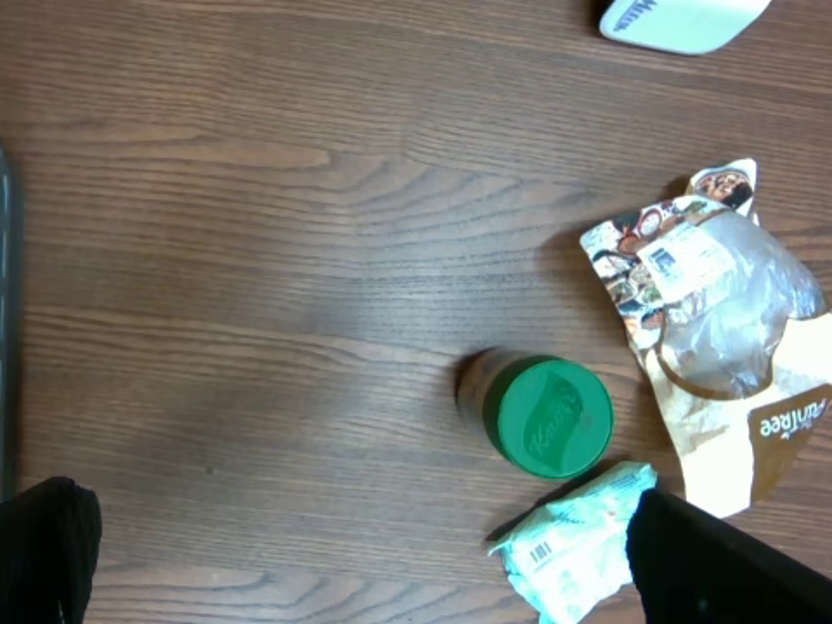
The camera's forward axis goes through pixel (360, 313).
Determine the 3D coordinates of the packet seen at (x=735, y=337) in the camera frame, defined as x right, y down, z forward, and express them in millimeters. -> (241, 15, 358)
